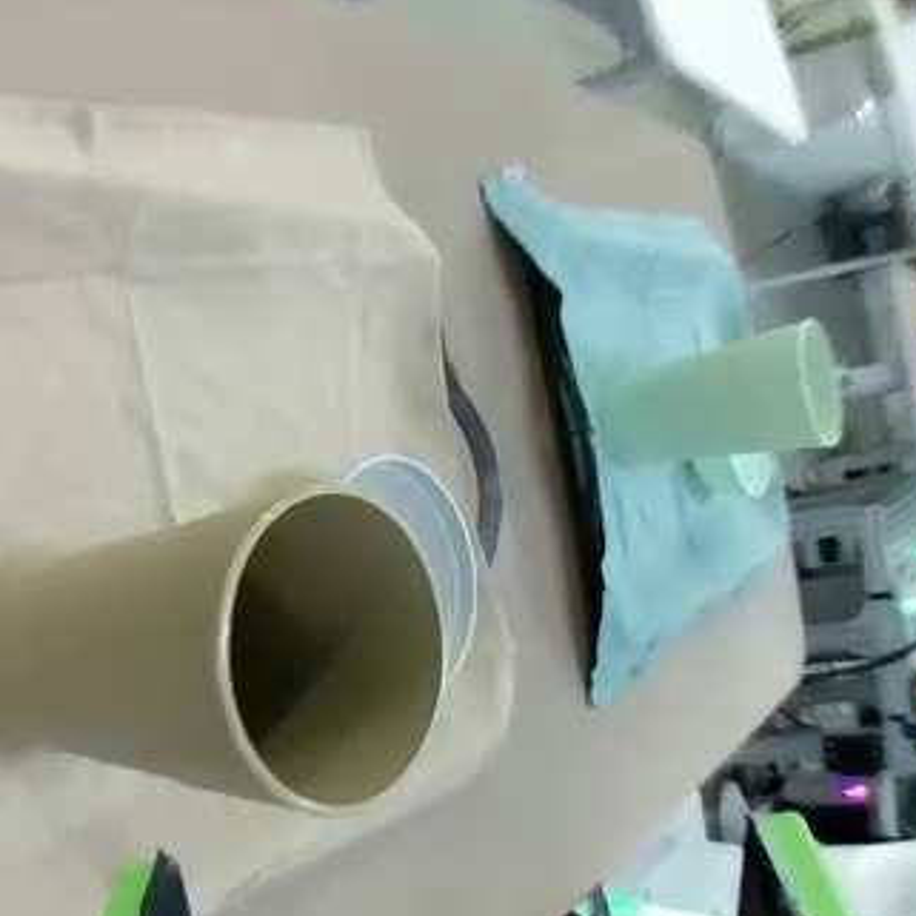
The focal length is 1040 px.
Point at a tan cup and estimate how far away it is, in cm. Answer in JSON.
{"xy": [209, 649], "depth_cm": 23.4}
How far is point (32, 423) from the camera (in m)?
0.380
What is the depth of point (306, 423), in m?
0.498
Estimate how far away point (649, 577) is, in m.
0.766
